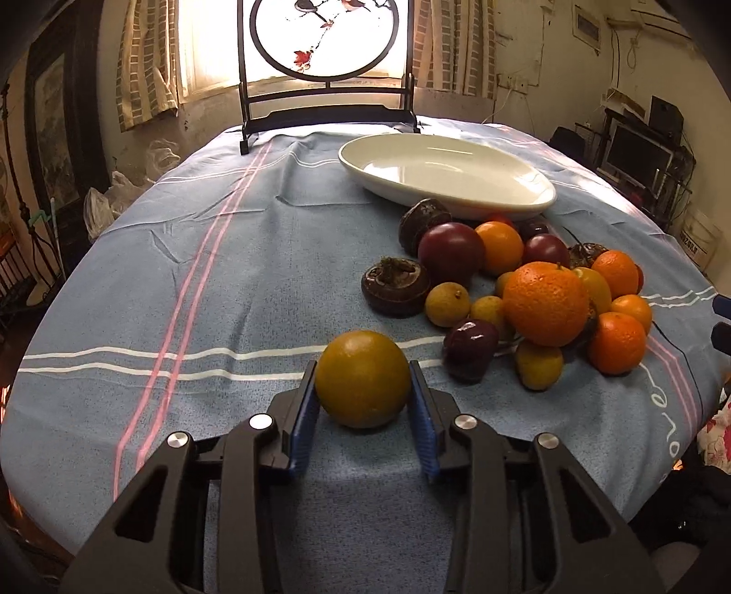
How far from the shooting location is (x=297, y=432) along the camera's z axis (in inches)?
3.03

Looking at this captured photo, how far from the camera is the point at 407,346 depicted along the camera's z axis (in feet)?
0.461

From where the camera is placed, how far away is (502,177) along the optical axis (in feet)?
1.043

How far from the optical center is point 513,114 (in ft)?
3.458

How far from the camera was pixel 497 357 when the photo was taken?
0.134 metres

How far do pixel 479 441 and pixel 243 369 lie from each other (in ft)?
0.362

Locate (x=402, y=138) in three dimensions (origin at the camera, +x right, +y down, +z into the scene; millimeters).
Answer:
(60, -238, 364)

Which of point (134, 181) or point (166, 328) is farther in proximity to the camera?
point (134, 181)

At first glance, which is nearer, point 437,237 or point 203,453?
point 203,453

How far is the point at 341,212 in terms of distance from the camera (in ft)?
0.790

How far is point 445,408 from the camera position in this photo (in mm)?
86

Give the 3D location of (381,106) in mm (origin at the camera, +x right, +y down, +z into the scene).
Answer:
(41, -413, 495)

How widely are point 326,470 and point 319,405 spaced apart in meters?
0.029

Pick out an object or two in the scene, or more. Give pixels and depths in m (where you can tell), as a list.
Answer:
- white oval plate (448, 171): 0.324 m
- dark-framed round painted screen (327, 41)
- yellow-brown round fruit (362, 379): 0.091 m
- monitor (640, 151)

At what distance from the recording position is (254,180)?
30.9 cm

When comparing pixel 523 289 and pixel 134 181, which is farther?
pixel 134 181

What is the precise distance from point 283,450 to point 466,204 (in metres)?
0.201

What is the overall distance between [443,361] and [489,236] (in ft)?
0.317
